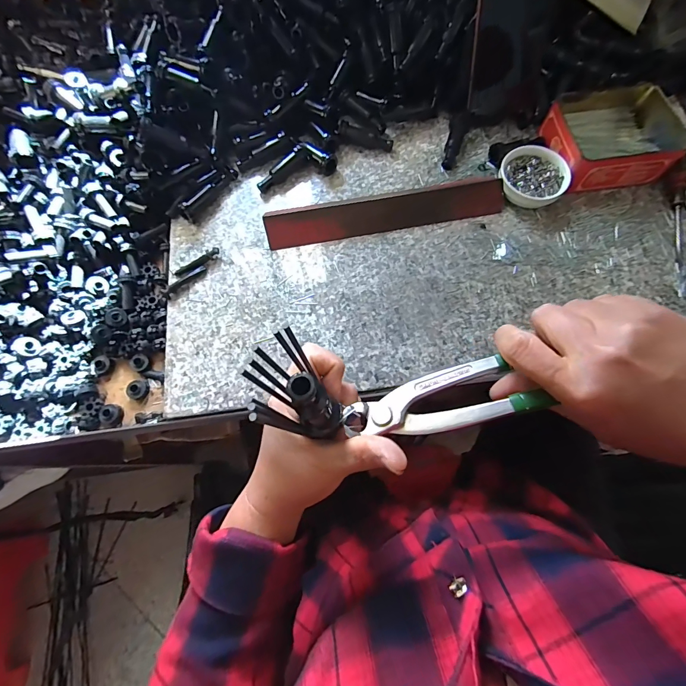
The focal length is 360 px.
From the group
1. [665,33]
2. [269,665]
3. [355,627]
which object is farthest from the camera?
[665,33]

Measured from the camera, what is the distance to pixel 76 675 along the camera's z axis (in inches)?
39.20

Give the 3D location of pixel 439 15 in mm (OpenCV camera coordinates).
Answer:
(114, -385, 405)

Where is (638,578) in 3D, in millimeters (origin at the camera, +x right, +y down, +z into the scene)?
(151, 119, 185)

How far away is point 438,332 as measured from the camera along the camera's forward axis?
1.183 feet

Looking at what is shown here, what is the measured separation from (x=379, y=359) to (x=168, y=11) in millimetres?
463

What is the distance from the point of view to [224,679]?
0.794 feet

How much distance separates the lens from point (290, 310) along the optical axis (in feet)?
1.228

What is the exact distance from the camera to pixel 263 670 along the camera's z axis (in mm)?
258

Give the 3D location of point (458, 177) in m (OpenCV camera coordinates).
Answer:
(0.138, -0.197, 0.417)

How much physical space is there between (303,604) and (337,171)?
479mm

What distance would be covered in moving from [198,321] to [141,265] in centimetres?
10.8

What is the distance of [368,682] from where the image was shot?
203 millimetres

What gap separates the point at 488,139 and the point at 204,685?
0.573 metres

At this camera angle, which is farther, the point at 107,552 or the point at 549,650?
the point at 107,552

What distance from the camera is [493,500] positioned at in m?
0.426

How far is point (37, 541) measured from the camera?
1.059m

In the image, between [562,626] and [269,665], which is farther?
[269,665]

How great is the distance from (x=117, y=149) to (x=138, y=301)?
0.167 m

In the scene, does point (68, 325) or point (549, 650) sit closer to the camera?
point (549, 650)

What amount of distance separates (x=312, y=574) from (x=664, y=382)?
380 millimetres

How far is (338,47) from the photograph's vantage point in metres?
0.438

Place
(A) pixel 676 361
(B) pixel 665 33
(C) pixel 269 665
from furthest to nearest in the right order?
(B) pixel 665 33
(C) pixel 269 665
(A) pixel 676 361
